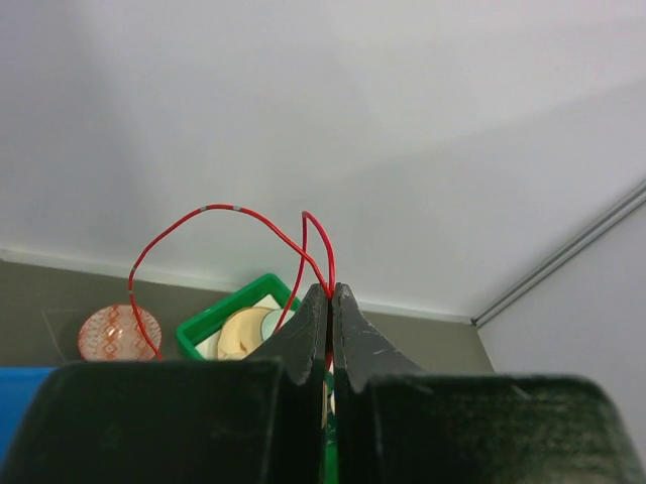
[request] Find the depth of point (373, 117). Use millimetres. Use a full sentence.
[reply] From where the picture was taken, point (373, 117) is about 617 millimetres away.
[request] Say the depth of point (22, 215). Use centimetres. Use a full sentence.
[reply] The estimated depth of point (22, 215) from the camera is 64.8 centimetres.
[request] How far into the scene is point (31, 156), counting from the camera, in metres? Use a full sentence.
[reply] Point (31, 156) appears at a camera distance of 0.576 metres.
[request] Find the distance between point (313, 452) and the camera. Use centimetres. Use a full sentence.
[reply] Point (313, 452) sits 6.7 centimetres from the camera.
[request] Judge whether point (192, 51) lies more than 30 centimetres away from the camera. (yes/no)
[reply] Yes.
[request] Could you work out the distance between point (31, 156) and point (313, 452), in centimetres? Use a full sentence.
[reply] The distance of point (31, 156) from point (313, 452) is about 68.9 centimetres.
